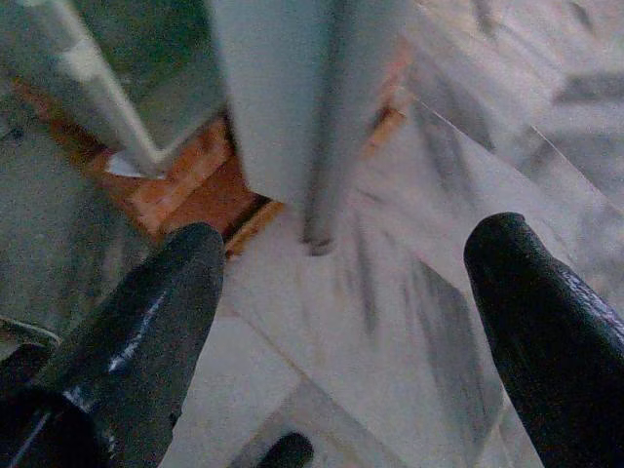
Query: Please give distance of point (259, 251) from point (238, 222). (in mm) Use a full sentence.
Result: The Euclidean distance from point (259, 251) to point (238, 222) measures 77 mm.
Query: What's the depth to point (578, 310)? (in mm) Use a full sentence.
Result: Relative to the camera, point (578, 310) sits at a depth of 65 mm.
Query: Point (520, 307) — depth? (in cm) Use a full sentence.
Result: The range from the camera to point (520, 307) is 7.6 cm.
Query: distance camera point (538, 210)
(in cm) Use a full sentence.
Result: The camera is separated from point (538, 210) by 88.1 cm.
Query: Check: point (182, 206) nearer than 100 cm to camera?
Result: Yes
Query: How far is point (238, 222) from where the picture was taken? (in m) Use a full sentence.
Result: Relative to the camera, point (238, 222) sits at a depth of 0.757 m.
